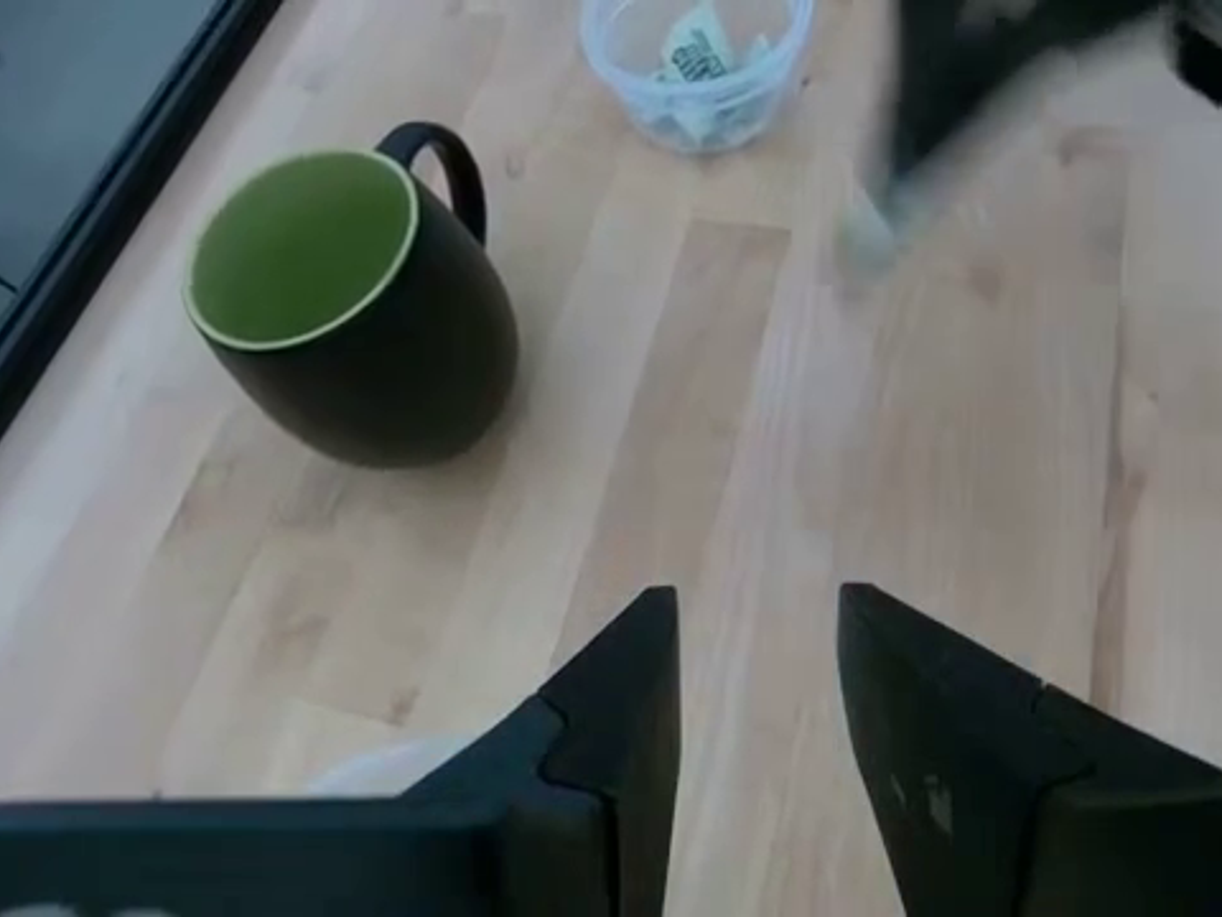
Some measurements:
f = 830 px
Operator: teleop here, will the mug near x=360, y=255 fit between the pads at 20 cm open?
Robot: Yep.
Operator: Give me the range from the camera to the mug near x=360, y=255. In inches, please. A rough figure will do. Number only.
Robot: 12
